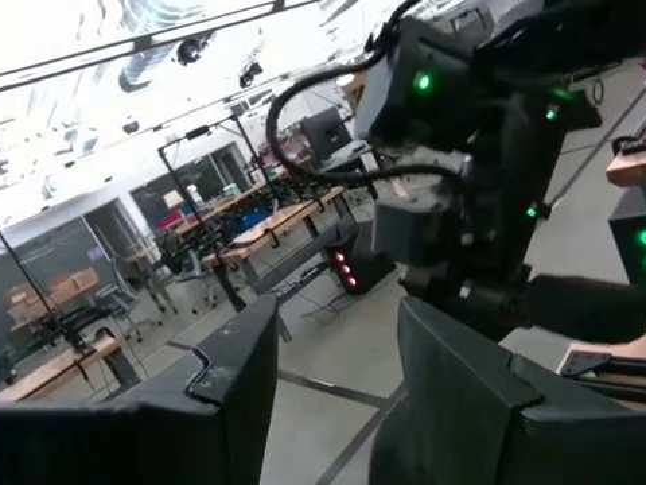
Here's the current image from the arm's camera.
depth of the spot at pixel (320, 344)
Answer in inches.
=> roughly 128.6 in
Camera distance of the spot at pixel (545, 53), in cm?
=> roughly 26.2 cm
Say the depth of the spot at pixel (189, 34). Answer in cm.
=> roughly 287.1 cm
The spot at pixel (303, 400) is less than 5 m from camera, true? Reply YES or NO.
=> YES
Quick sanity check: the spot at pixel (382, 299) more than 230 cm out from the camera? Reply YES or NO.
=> YES
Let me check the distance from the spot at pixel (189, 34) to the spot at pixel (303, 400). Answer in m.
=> roughly 2.494 m
